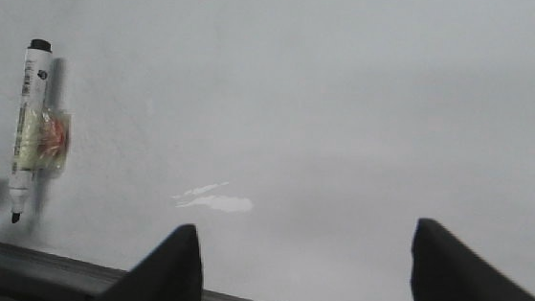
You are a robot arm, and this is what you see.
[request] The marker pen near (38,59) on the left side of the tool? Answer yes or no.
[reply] Yes
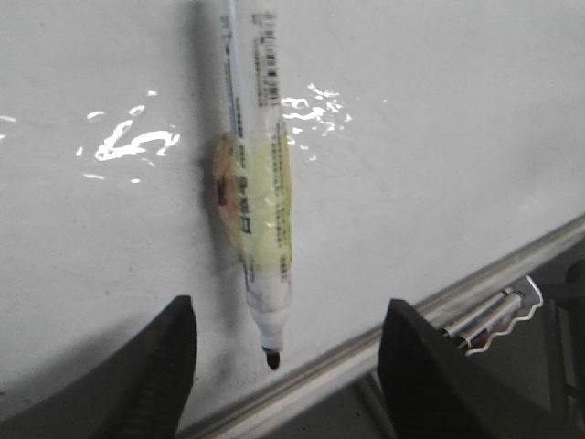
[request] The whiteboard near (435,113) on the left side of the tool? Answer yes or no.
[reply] No
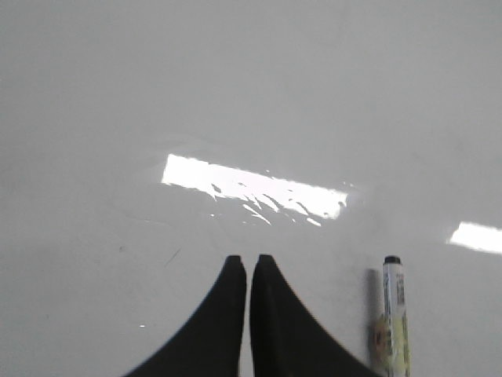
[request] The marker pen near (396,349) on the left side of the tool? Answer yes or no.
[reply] No
